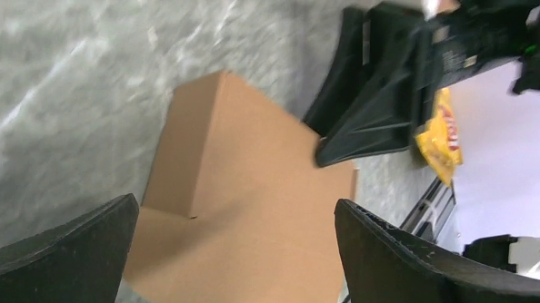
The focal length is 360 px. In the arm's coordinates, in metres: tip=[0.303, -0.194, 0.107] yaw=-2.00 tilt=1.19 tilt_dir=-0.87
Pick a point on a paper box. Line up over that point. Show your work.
Paper box: at (235, 233)
Going straight down, the gripper lands at: (120, 203)
Offset right in the picture ≈ 0.050 m
Offset up in the picture ≈ -0.018 m
Picture right, in the arm's axes = (cos(yaw), sin(yaw)) = (cos(-2.00), sin(-2.00)) = (-0.416, -0.909)
Picture up, in the arm's axes = (-sin(yaw), cos(yaw)) = (0.909, -0.416)
Move = offset right · picture right + offset up · picture up = 0.050 · (-0.416, -0.909) + (-0.018) · (0.909, -0.416) = (-0.037, -0.038) m
New position = tip + move = (0.303, -0.194) + (-0.037, -0.038) = (0.266, -0.232) m
Distance to move = √((-0.037)² + (-0.038)²) = 0.053 m
Lined up already (within 0.02 m)? 0.053 ≥ 0.02, so no
